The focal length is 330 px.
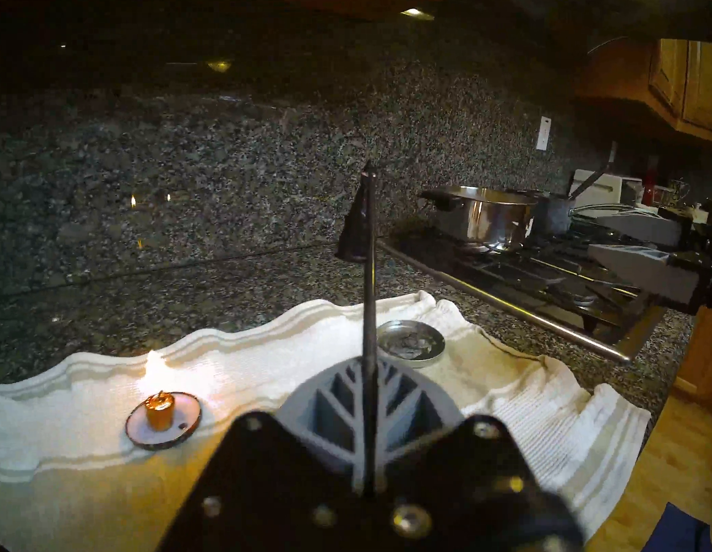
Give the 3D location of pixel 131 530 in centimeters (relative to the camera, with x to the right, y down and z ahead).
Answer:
(-14.2, 16.0, 17.3)

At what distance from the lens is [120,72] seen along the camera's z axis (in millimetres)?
413

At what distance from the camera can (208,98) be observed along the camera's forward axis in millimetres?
497

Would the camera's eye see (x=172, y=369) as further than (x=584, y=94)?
No

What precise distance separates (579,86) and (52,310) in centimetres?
156.1

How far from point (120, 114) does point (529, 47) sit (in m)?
1.06

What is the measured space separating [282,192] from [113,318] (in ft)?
1.17

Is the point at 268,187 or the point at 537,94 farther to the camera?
the point at 537,94

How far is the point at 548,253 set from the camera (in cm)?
65.7

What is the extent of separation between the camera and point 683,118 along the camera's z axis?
1174 millimetres

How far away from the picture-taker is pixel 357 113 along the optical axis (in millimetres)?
651

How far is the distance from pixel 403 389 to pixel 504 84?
1.03 m

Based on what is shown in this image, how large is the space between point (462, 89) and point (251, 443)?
3.012 feet

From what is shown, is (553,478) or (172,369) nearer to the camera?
(553,478)

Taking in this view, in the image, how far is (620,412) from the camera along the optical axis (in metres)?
0.27

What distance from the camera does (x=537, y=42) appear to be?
0.87 meters

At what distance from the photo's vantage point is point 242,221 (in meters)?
0.60

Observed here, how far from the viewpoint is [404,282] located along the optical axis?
0.56 metres

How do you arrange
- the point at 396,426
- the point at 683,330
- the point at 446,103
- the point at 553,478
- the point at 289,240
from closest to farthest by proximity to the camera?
1. the point at 396,426
2. the point at 553,478
3. the point at 683,330
4. the point at 289,240
5. the point at 446,103

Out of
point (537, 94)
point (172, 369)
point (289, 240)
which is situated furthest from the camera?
point (537, 94)

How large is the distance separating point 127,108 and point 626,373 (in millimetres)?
756

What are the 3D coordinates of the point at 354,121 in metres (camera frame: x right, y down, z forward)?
(-0.004, -0.314, 0.653)

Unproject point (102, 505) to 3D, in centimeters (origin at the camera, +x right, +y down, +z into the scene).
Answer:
(-16.9, 15.3, 18.2)
